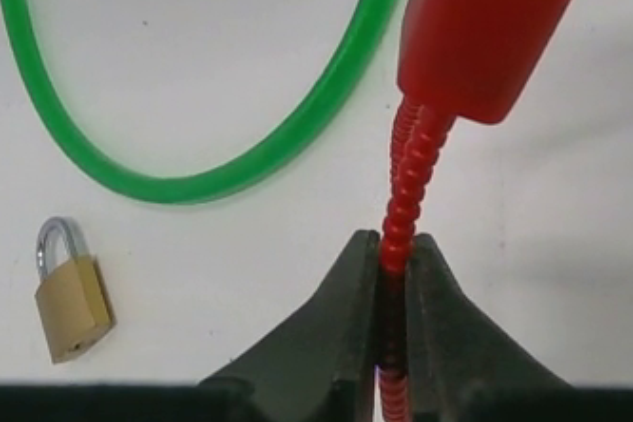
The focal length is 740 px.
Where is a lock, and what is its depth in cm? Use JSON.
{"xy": [73, 303], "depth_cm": 36.9}
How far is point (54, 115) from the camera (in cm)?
39.5
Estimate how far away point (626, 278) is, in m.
0.214
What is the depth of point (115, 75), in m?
0.374
